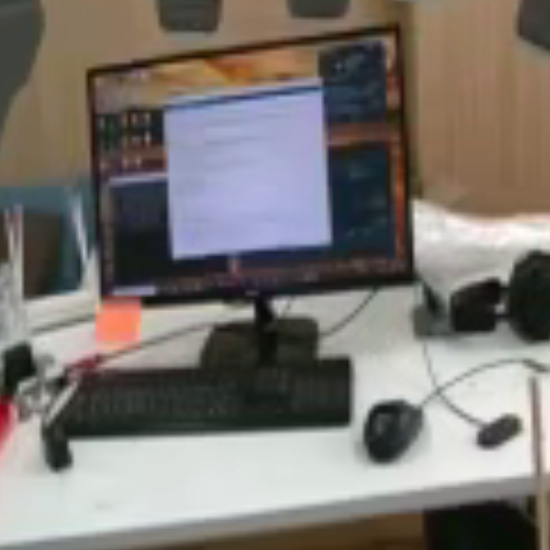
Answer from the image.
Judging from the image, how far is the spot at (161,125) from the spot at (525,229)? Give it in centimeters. 67.6 cm.
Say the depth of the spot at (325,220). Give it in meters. 1.052 m.
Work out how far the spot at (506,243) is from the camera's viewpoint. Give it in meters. 1.115 m.
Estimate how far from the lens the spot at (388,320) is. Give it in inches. 46.2 in.
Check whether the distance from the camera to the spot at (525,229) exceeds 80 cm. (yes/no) Yes.
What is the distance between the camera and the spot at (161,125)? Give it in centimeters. 107.6 cm.
